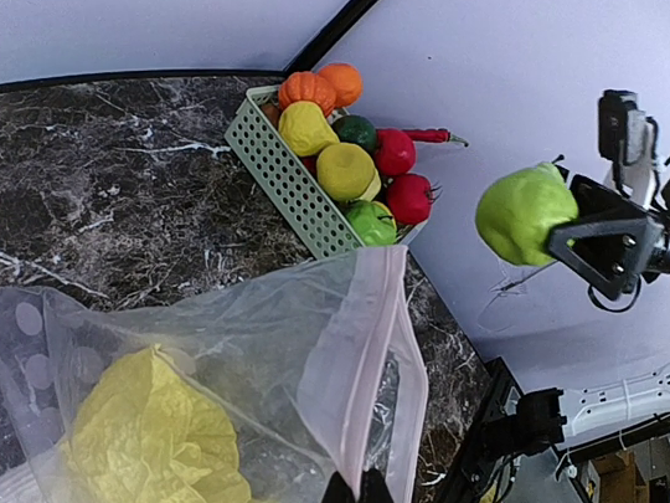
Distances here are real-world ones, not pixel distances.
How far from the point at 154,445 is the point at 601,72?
75.3cm

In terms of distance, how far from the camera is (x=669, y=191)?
282 mm

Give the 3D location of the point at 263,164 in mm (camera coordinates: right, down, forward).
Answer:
(-95, -116, 557)

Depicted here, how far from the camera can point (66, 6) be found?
36.0 centimetres

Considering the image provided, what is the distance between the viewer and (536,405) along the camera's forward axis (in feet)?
1.78

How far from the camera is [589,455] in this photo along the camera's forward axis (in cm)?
72.3

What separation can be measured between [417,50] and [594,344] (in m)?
0.64

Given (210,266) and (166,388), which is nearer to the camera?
(166,388)

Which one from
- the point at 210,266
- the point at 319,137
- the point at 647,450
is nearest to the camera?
the point at 210,266

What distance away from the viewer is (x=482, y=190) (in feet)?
2.39

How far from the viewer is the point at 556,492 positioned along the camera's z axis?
0.70 m

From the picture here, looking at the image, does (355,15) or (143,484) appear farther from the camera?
(355,15)

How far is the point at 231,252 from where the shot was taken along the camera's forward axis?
0.49 m

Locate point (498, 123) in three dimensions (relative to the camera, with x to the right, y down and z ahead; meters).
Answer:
(0.280, -0.222, 0.677)

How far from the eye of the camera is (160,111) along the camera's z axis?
0.52 m

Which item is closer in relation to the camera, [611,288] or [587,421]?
[611,288]

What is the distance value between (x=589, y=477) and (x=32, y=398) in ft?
11.60

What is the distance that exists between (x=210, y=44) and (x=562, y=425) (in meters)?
0.78

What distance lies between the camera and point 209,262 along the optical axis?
461 mm

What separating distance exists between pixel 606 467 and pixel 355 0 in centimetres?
358.7

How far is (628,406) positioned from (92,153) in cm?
74.9

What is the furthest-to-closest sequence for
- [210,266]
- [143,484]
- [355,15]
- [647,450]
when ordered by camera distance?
[647,450], [355,15], [210,266], [143,484]

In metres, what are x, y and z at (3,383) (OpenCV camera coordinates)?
(-0.264, 0.102, 0.255)
